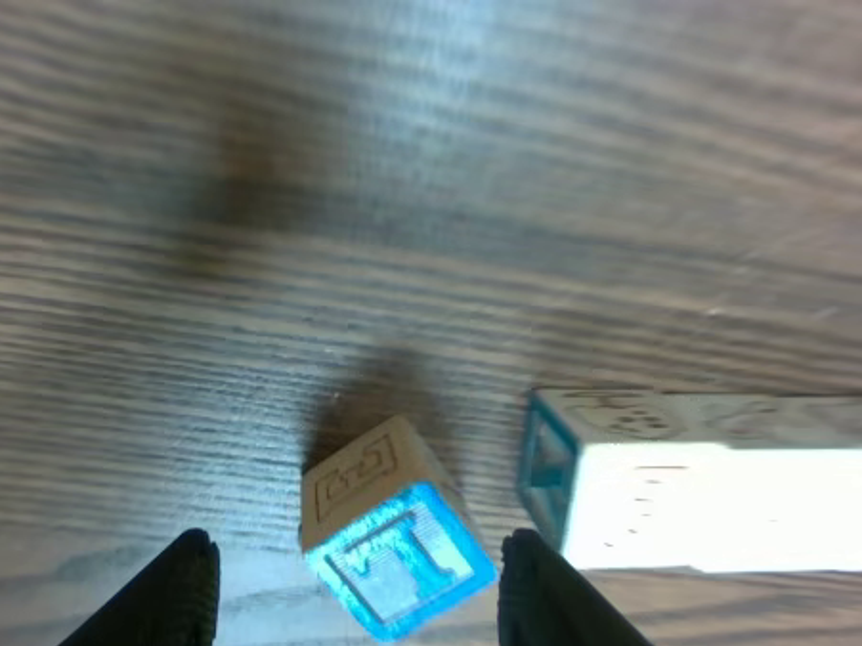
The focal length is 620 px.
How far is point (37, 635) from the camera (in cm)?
16.0
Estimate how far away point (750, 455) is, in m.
0.123
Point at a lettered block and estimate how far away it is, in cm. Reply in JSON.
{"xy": [396, 555], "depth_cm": 12.3}
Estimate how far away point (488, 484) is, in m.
0.155
